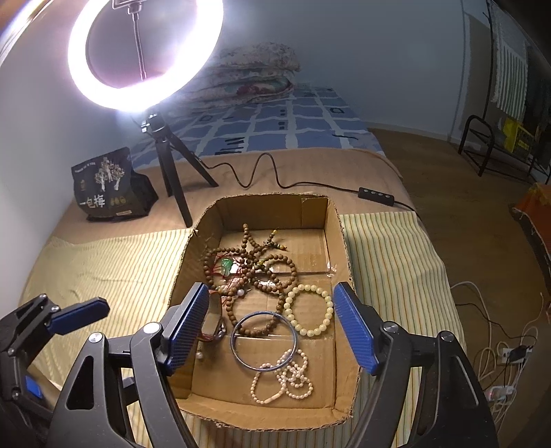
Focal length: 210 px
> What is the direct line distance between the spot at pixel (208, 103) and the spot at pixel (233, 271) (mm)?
1008 mm or so.
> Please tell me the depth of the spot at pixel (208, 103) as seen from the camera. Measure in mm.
Maybe 931 mm.
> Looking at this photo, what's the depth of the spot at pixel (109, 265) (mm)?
Approximately 306 mm.
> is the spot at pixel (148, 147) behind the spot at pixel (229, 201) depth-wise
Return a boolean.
True
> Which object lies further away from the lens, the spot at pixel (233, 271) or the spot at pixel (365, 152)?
The spot at pixel (365, 152) is farther.
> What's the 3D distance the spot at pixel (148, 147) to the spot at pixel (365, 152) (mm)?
It's about 806 mm.
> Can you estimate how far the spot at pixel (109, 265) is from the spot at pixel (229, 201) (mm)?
265 mm or so.
